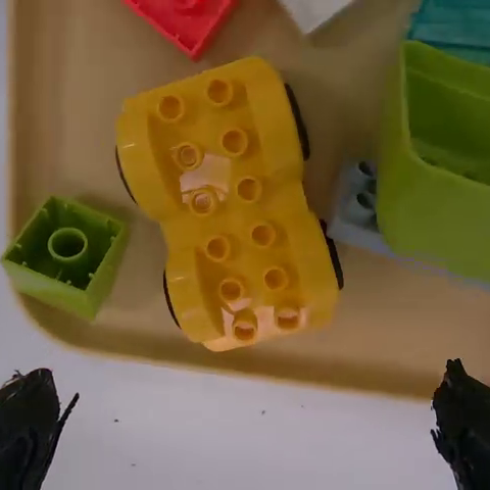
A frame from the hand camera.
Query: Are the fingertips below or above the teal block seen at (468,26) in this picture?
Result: Below.
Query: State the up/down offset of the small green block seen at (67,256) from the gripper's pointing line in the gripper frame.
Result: Up 0.2 cm.
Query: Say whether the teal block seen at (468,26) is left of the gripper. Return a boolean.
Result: False
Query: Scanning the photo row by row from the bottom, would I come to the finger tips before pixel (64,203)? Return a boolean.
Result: True.
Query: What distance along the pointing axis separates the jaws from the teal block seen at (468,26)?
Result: 8.1 cm.
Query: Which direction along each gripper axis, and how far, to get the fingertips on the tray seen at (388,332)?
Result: Right 6.3 cm; down 3.6 cm; forward 7.0 cm.
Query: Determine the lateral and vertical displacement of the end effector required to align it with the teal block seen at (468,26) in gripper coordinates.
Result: Right 7.5 cm; up 8.2 cm.
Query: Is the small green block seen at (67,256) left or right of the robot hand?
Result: Left.
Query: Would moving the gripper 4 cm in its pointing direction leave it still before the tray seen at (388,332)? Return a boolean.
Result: True
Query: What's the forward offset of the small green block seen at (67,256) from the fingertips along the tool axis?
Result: 6.7 cm.
